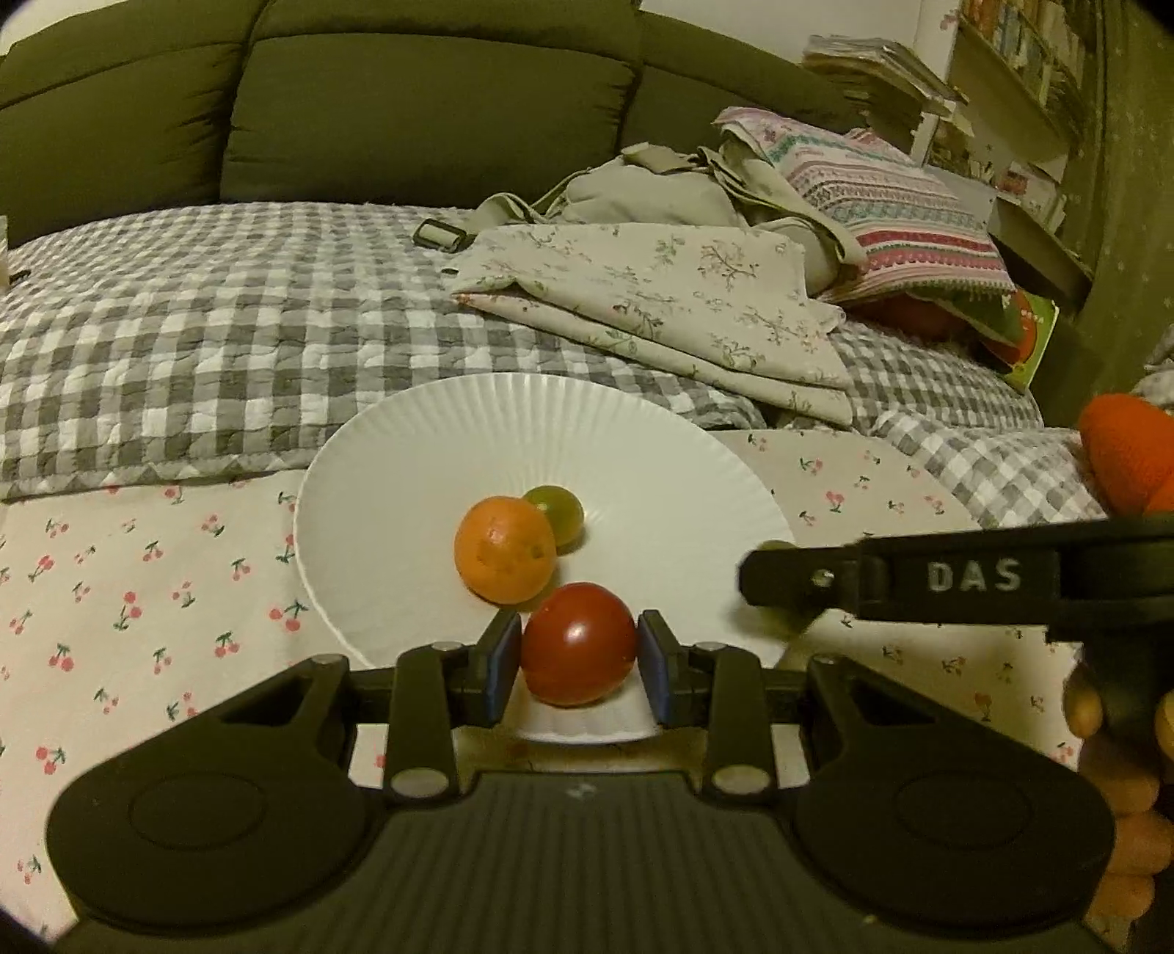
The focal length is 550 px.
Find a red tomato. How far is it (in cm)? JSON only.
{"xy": [578, 644], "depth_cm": 14.4}
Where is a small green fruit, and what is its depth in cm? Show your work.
Position in the image: (556, 508)
Opposite edges: (542, 486), (578, 543)
Size in the image = √((578 − 542)² + (543 − 486)²) = 67 px
Physical size ≈ 3.1 cm
Depth = focal length × physical size / size in the image = 550 × 3.1 / 67 = 25.4 cm
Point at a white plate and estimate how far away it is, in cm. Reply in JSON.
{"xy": [412, 514], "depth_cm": 23.3}
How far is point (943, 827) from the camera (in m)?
0.04
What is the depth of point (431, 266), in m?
0.39
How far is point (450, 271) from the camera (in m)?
0.37
